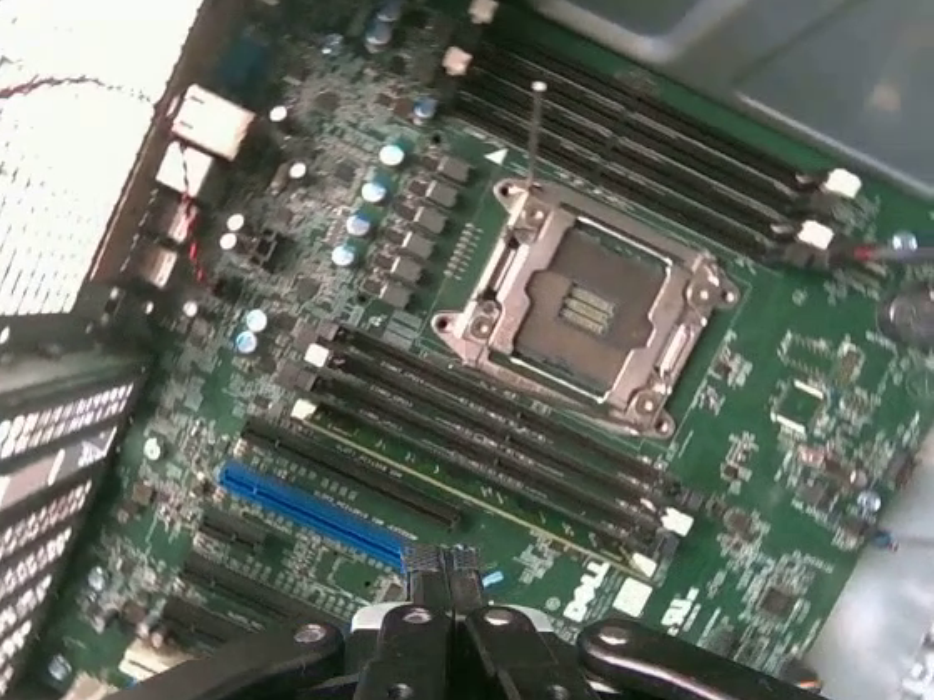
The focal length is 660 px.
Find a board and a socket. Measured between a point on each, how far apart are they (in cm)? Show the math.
Board: pixel (801, 439), depth ≈ 25.7 cm
Socket: pixel (592, 310), depth ≈ 25.3 cm
Difference across the image ≈ 9.8 cm
Depth difference = 25.7 - 25.3 = 0.4 cm
Total distance = sqrt(difference across the image^2 + depth difference^2) = sqrt(9.8^2 + 0.4^2) = 9.8 cm
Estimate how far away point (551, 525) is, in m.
0.259
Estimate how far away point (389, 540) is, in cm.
25.3
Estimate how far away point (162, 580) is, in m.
0.265
